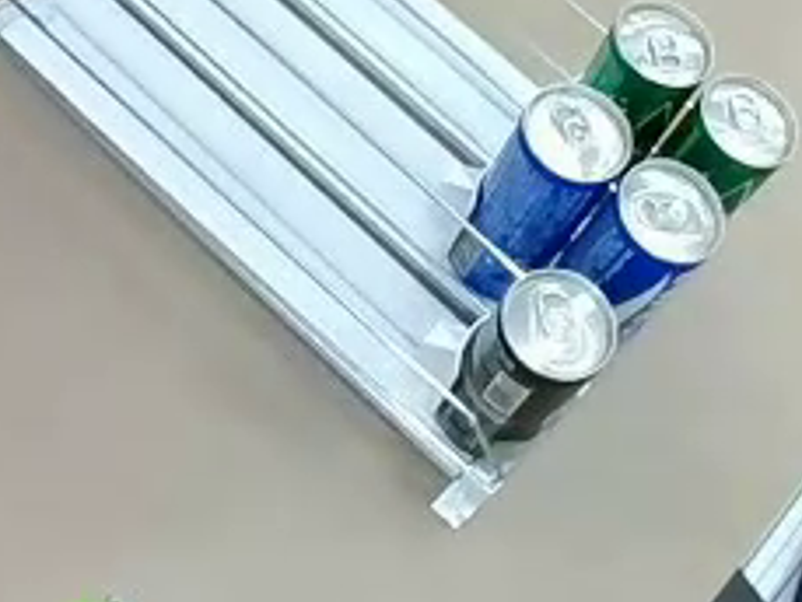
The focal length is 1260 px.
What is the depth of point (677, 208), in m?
0.556
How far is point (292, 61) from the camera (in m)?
0.703
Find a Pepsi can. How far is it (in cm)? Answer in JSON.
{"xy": [656, 229], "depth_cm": 54.9}
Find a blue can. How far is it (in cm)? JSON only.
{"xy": [555, 169], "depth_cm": 54.9}
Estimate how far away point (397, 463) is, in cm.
63.1
